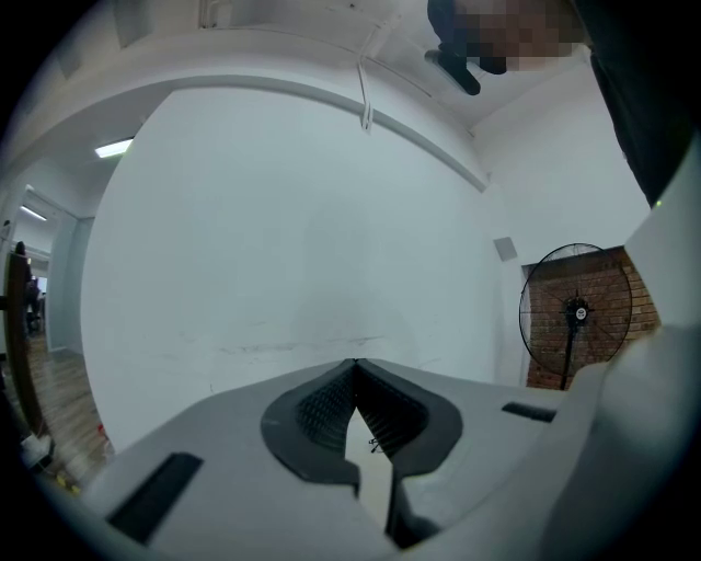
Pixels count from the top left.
Less than 730 millimeters from the camera: is that where the spot at column 210, row 253 is? Yes or no? Answer: Yes
Find a white wall. Give the pixel, then the depth in millimetres. Answer: column 286, row 220, 466 millimeters
The spot at column 296, row 334 is how far from the camera? (in millimetres) Leave out the unit. Answer: 439
